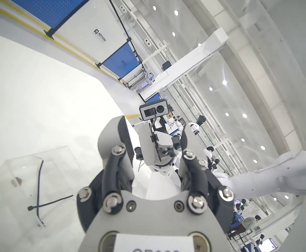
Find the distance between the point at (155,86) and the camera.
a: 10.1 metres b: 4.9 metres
b
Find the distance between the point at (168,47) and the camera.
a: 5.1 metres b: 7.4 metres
a
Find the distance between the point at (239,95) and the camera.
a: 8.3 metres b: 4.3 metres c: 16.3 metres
b
